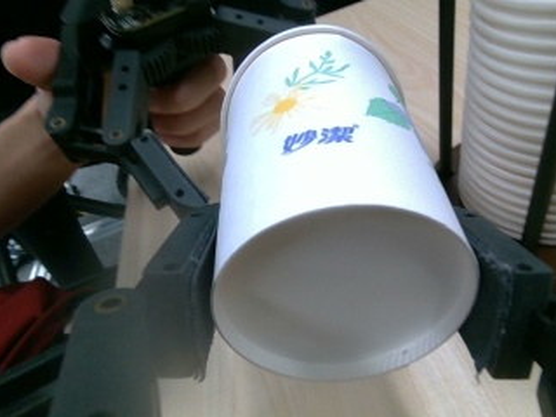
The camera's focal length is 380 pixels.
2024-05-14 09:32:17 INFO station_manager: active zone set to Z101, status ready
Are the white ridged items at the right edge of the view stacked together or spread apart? They are stacked together.
Camera-to-cup at (336, 216) range? I'd estimate 2.2 inches.
Who is nearer to the camera, the surface at (466, 157) or the surface at (103, 244)? That would be the surface at (466, 157).
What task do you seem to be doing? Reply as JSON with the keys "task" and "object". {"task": "handling a disposable cup with the gripper", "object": "white printed cup"}
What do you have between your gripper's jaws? A white cup with a floral print
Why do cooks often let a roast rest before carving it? Resting helps the meat hold on to more of its juices when it is cut.
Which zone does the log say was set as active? Z101
